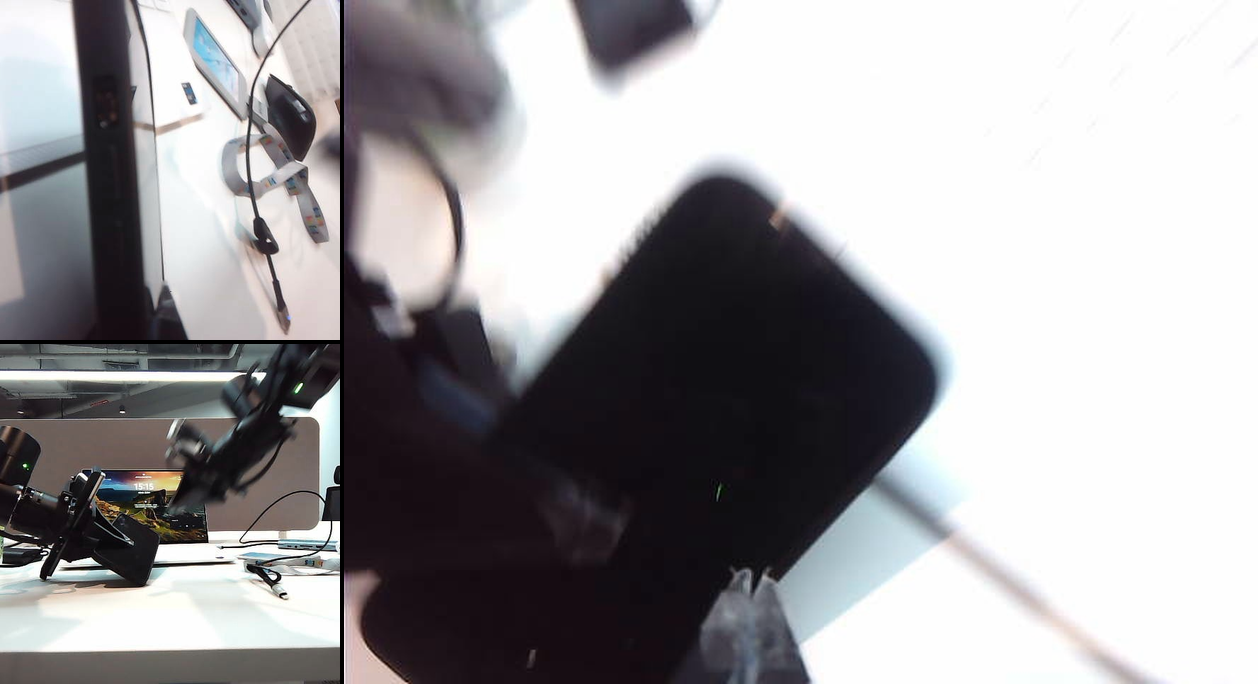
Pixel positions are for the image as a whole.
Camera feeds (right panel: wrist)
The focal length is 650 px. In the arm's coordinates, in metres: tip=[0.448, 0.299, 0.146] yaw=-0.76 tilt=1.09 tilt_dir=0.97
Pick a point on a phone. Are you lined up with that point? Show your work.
Phone: pixel (729, 426)
Spot straight below the gripper: (889, 653)
Offset right in the picture ~ -0.049 m
Offset up in the picture ~ 0.066 m
Picture right, in the arm's axes = (cos(yaw), sin(yaw)) = (cos(-0.76), sin(-0.76)) = (0.725, -0.689)
Picture up, in the arm's axes = (-sin(yaw), cos(yaw)) = (0.689, 0.725)
Move = offset right * picture right + offset up * picture up = -0.049 * (0.725, -0.689) + 0.066 * (0.689, 0.725) = (0.010, 0.082) m
Goal = tip + move = (0.448, 0.299) + (0.010, 0.082) = (0.458, 0.381) m
Length of the move = sqrt(0.010**2 + 0.082**2) = 0.083 m
Lined up (within 0.02 m)? 0.083 >= 0.02, so no
